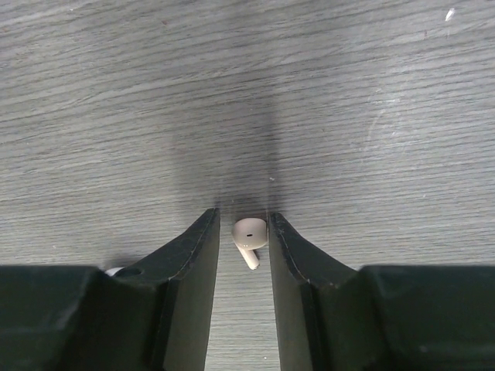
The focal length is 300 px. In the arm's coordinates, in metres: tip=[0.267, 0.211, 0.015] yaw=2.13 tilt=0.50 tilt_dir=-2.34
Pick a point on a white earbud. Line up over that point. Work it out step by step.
White earbud: pixel (250, 234)
Spot straight below the gripper: (242, 221)
Offset right in the image ≈ 0.004 m
Offset up in the image ≈ -0.005 m
Image right, in the arm's axes = (cos(yaw), sin(yaw)) = (cos(2.13), sin(2.13)) = (-0.531, 0.848)
Image up, in the arm's axes = (-sin(yaw), cos(yaw)) = (-0.848, -0.531)
Move = offset right × image right + offset up × image up = 0.004 × (-0.531, 0.848) + (-0.005) × (-0.848, -0.531) = (0.002, 0.006) m
Target = tip + move = (0.267, 0.211) + (0.002, 0.006) = (0.269, 0.217) m
Length of the move = √(0.002² + 0.006²) = 0.006 m
Lined up to begin with (within 0.02 m)? 0.006 < 0.02, so yes
